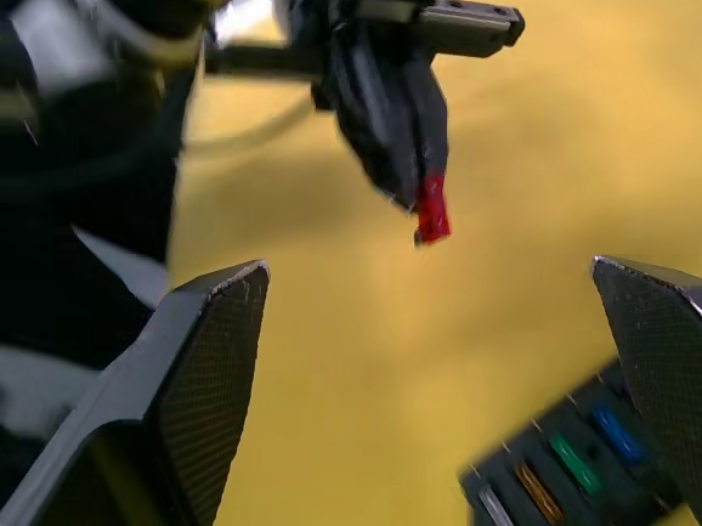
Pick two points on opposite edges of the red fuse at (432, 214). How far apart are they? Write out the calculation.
Actual span ≈ 2.1 cm
Opposite edges: (432, 174), (432, 243)
Span in the image = 243 - 174 = 69 px
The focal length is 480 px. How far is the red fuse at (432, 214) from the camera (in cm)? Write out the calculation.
Depth = focal length * actual span / span in the image = 480 * 2.1 / 69 = 14.6 cm
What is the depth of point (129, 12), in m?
0.238
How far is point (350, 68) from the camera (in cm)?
16.4
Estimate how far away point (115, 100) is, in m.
0.272
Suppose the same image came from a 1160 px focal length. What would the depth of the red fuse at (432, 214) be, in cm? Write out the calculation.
Depth = focal length * actual span / span in the image = 1160 * 2.1 / 69 = 35.3 cm
